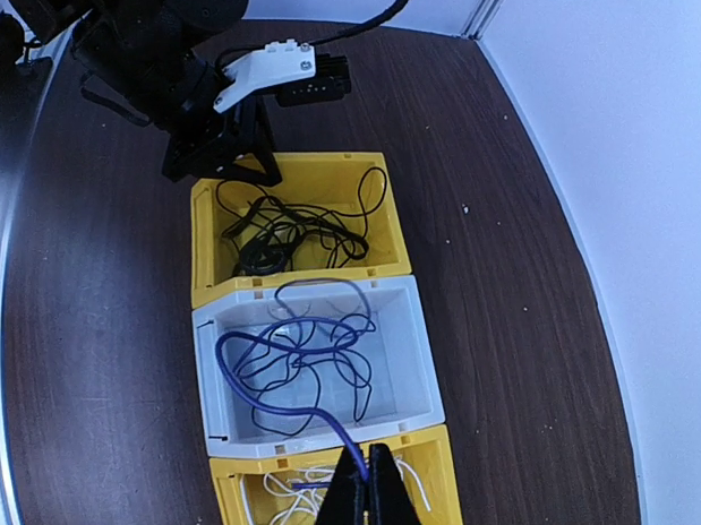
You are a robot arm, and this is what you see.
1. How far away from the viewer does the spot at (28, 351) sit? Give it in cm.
Roughly 27.1 cm
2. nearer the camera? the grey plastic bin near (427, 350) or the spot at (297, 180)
The grey plastic bin near (427, 350)
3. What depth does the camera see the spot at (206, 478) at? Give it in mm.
Roughly 279 mm
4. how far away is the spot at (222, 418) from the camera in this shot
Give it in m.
Roughly 0.265 m
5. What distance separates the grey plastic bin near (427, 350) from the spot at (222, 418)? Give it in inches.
Roughly 6.6 in
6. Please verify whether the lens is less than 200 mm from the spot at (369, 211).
No
